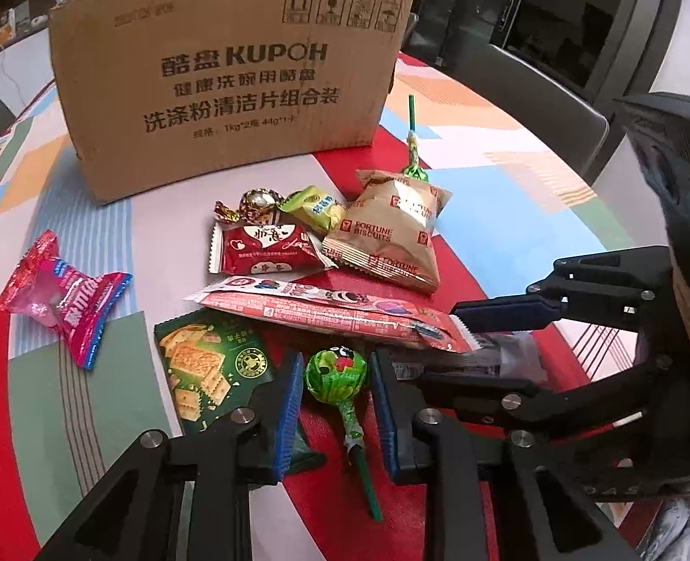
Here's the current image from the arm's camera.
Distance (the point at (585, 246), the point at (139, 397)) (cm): 37.8
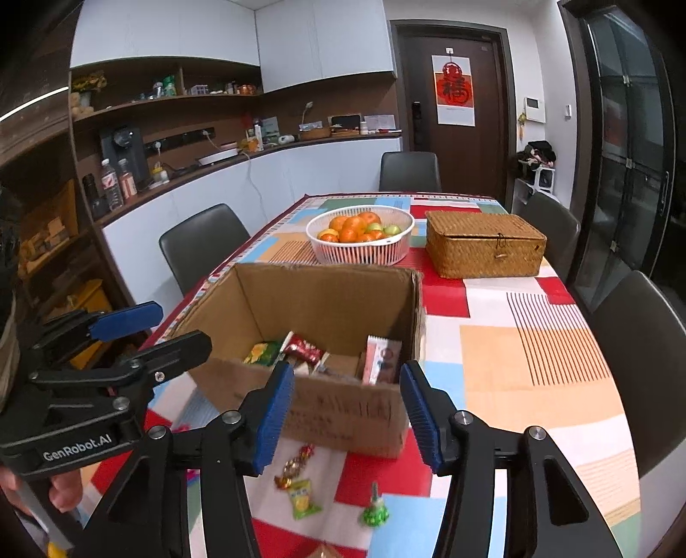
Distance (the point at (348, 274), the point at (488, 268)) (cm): 34.8
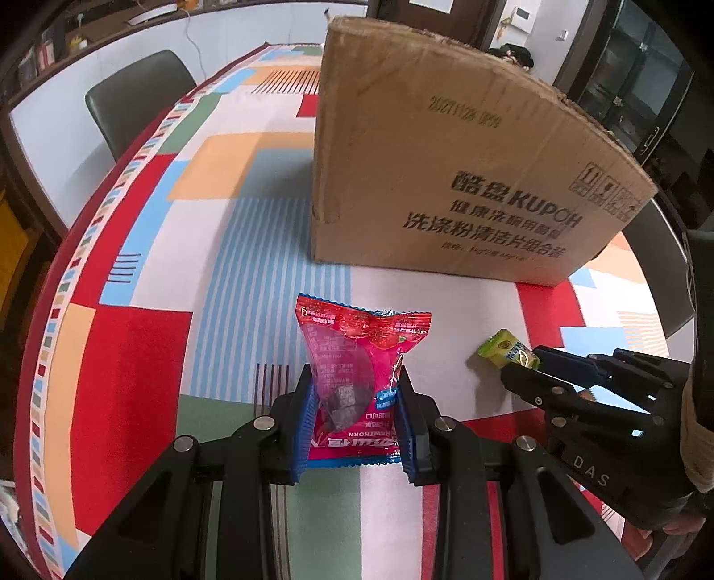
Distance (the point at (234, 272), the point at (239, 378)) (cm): 7.5
